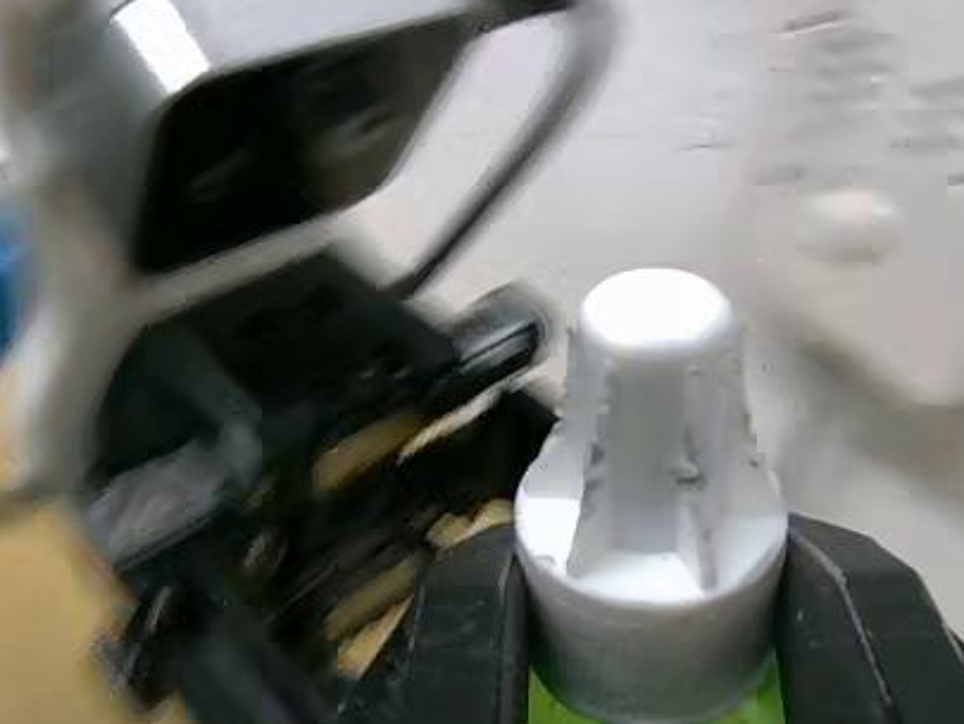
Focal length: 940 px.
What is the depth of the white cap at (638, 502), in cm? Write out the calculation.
True size: about 2.4 cm
Endpoints: (518, 522), (772, 481)
Apparent size = sqrt((772 - 518)^2 + (522 - 481)^2) = 257 px
Depth = focal length * true size / apparent size = 940 * 2.4 / 257 = 8.8 cm
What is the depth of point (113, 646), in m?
0.139
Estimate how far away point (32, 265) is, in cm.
12.8
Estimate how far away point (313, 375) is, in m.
0.145
